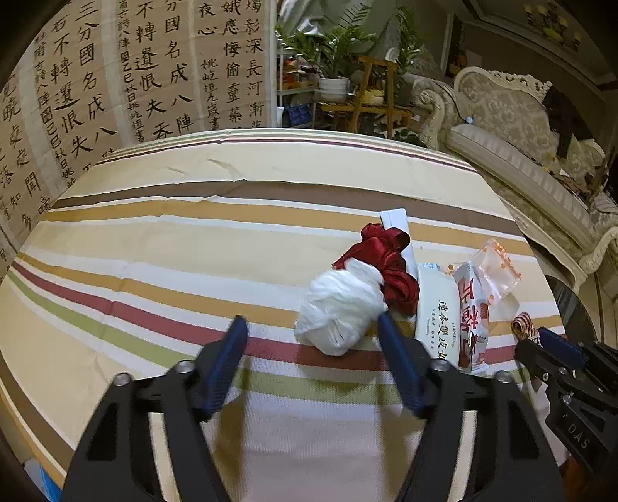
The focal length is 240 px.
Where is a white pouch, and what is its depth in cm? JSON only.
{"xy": [340, 307], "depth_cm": 11.0}
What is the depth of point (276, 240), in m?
0.18
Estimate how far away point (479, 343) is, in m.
0.11
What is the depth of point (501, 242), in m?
0.19
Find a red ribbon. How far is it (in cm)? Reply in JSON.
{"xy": [381, 248], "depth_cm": 13.9}
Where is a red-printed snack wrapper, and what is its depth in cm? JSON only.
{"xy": [475, 304], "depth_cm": 11.3}
